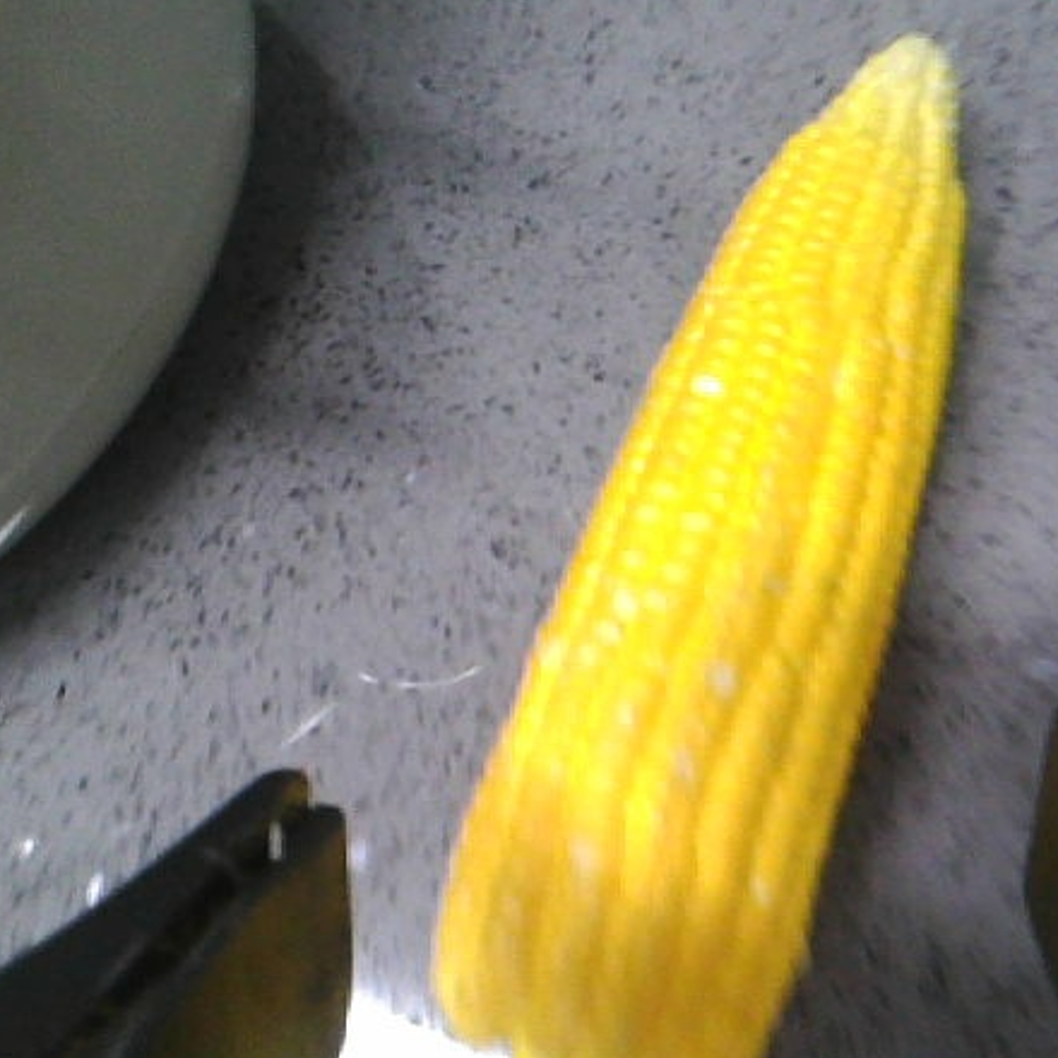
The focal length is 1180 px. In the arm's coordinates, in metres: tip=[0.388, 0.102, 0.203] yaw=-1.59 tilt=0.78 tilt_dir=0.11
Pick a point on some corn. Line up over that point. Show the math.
Corn: pixel (643, 850)
Spot straight below the gripper: (729, 895)
Gap right in the image ~ -0.010 m
Gap up in the image ~ 0.005 m
Image right, in the arm's axes = (cos(yaw), sin(yaw)) = (cos(-1.59), sin(-1.59)) = (-0.019, -1.000)
Image up, in the arm's axes = (-sin(yaw), cos(yaw)) = (1.000, -0.019)
Move = gap right * image right + gap up * image up = -0.010 * (-0.019, -1.000) + 0.005 * (1.000, -0.019) = (0.005, 0.010) m
New position = tip + move = (0.388, 0.102) + (0.005, 0.010) = (0.393, 0.112) m
Distance to move = sqrt(0.005**2 + 0.010**2) = 0.011 m
Lined up already (within 0.02 m)? 0.011 < 0.02, so yes
